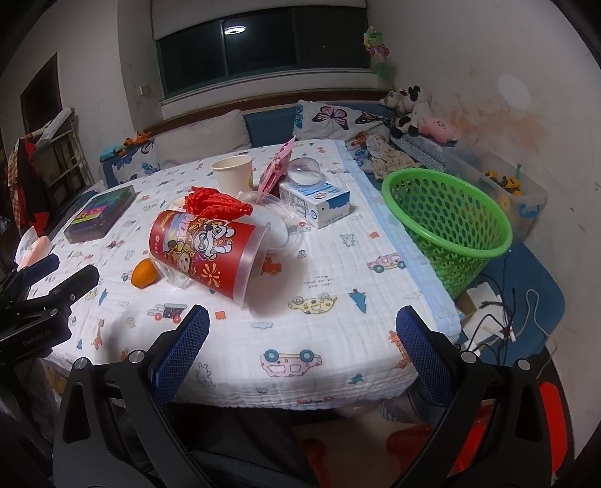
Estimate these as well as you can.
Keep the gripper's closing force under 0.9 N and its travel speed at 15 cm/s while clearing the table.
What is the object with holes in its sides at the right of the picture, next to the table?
It is a green plastic basket.
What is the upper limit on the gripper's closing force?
0.9 N
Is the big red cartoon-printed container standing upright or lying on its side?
Lying on its side
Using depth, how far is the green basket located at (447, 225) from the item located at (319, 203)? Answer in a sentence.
The green basket located at (447, 225) and the item located at (319, 203) are 14.3 in apart.
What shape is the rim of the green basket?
The rim of the green basket is round.
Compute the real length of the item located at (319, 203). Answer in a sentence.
Lengthwise, the item located at (319, 203) comes in at around 4.0 in.
